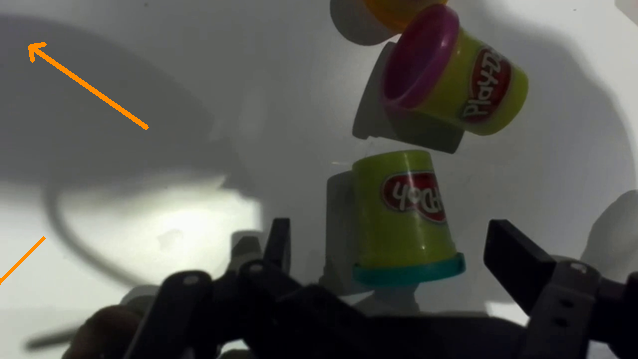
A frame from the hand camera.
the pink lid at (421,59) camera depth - 6 inches
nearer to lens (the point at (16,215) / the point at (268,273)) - the point at (268,273)
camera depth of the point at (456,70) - 6 inches
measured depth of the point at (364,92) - 8 inches
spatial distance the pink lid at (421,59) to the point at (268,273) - 4 inches
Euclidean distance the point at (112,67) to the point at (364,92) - 5 inches
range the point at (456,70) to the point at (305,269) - 5 inches
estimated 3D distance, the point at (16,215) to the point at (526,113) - 11 inches
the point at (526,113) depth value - 8 inches
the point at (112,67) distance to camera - 7 inches
